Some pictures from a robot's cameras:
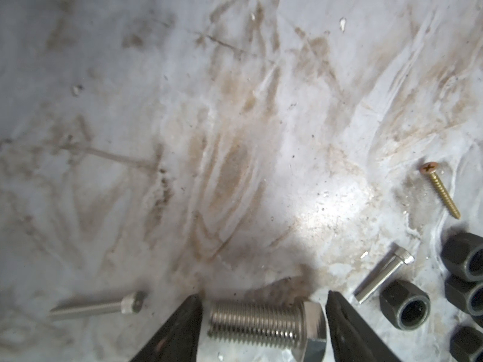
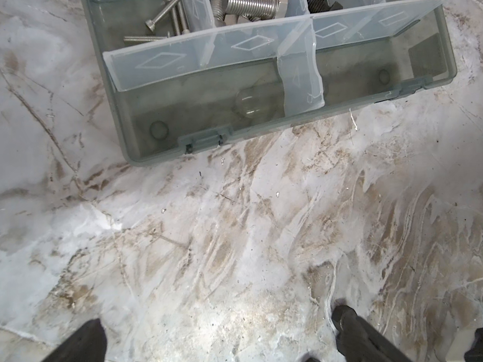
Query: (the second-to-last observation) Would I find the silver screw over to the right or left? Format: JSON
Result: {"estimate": "right"}
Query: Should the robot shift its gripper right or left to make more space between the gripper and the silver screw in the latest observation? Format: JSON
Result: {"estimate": "right"}
